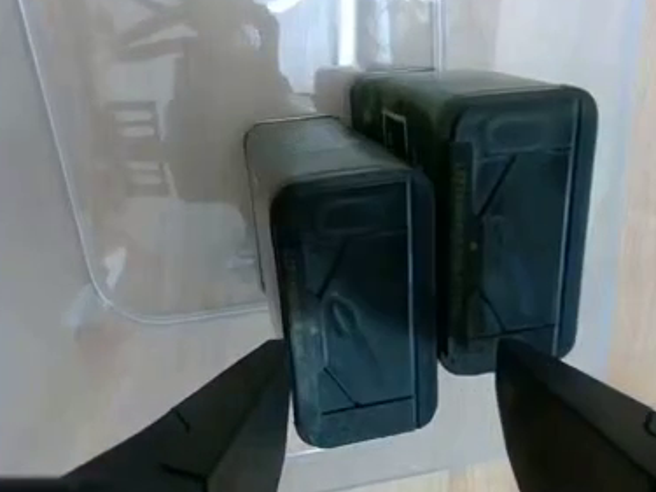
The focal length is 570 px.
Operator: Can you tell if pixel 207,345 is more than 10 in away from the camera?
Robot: no
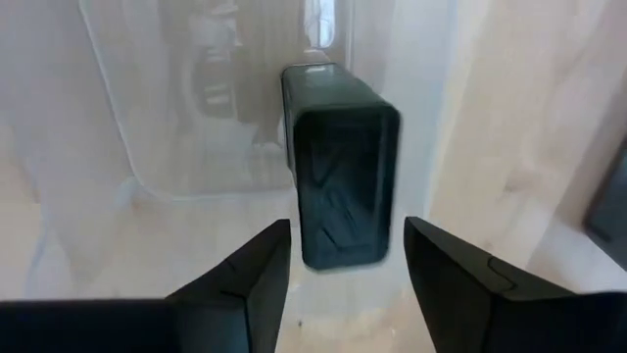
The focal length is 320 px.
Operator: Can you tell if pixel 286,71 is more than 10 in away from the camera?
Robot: no
